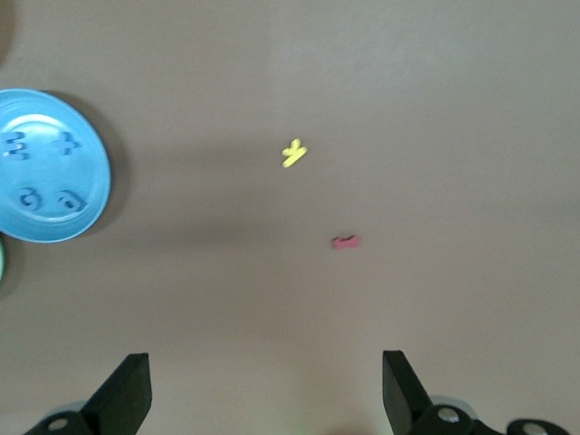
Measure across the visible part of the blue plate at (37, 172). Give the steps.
Actual size ≈ 19.6 cm
Opposite edges: (36, 91), (36, 241)
Apparent size = 241 - 91 = 150 px
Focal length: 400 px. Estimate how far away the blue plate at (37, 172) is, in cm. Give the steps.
Depth = focal length * actual size / apparent size = 400 * 19.6 / 150 = 52.3 cm
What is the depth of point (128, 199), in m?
0.538
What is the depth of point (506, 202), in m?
0.535
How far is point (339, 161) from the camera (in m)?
0.521
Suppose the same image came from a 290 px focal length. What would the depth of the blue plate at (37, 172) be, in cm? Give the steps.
Depth = focal length * actual size / apparent size = 290 * 19.6 / 150 = 37.9 cm
